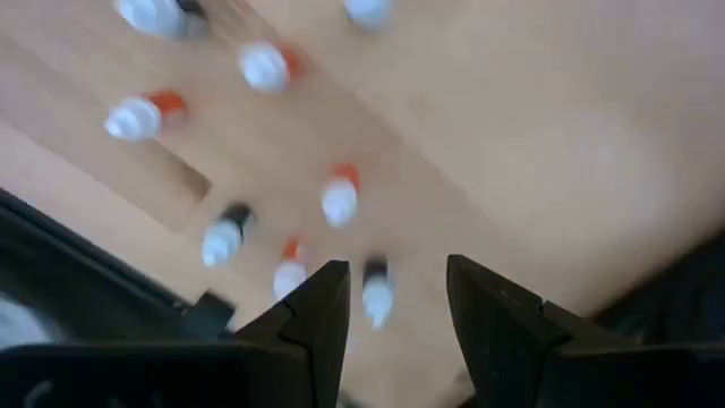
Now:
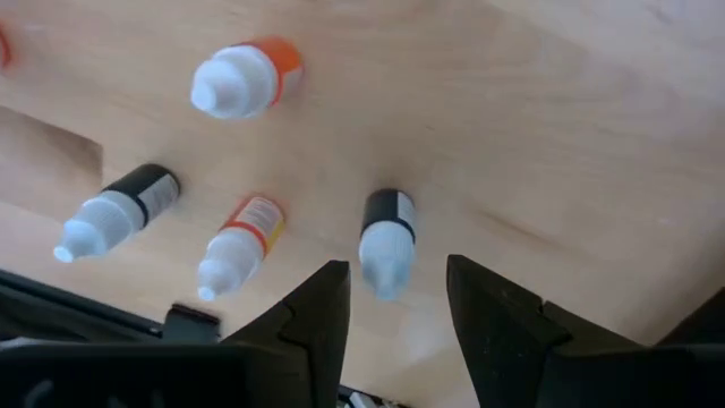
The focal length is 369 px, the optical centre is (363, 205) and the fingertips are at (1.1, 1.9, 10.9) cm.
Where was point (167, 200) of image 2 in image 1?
[249, 230]
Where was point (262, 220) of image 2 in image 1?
[305, 259]
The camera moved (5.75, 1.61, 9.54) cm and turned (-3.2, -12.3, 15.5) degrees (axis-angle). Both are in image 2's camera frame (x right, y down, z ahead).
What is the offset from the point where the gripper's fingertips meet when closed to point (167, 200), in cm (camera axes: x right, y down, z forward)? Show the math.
Same point in image 1: (249, 230)
Lens distortion: small
Corrected for the turn = (249, 230) rotated by (3.2, 12.3, -15.5) degrees = (338, 227)
Parallax in x = 338 - 167 = 171 px
Pixels from centre = 338 - 363 = -25 px
Depth = (focal length × move right - pixels from centre × move ahead) / parallax = (369 × 5.75 - (-25) × 9.54) / 171 = (2121.75 - (-238.5)) / 171 = 2360.25 / 171 = 13.8 cm
Right of the camera = (x - centre x) × depth / focal length = (167 - 363) × 13.8 / 369 = -7.3 cm
Down from the camera = (y - centre y) × depth / focal length = (200 - 205) × 13.8 / 369 = -0.2 cm
Offset = (right, down, depth) - fingertips = (-7.3, -0.2, 13.8) - (1.1, 1.9, 10.9) = (-8.4, -2.1, 2.9) cm
Is that point where the fingertips would close? no
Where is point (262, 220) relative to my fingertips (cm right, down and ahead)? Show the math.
Same point in image 1: (305, 259)
Lens distortion: small
Corrected for the turn = (305, 259) rotated by (3.2, 12.3, -15.5) degrees = (397, 241)
Parallax in x = 397 - 262 = 135 px
Pixels from centre = 397 - 363 = 34 px
Depth = (focal length × move right - pixels from centre × move ahead) / parallax = (369 × 5.75 - 34 × 9.54) / 135 = (2121.75 - 324.36) / 135 = 1797.39 / 135 = 13.3 cm
Right of the camera = (x - centre x) × depth / focal length = (262 - 363) × 13.3 / 369 = -3.6 cm
Down from the camera = (y - centre y) × depth / focal length = (220 - 205) × 13.3 / 369 = 0.5 cm
Offset = (right, down, depth) - fingertips = (-3.6, 0.5, 13.3) - (1.1, 1.9, 10.9) = (-4.7, -1.4, 2.4) cm
Is that point where the fingertips would close? no
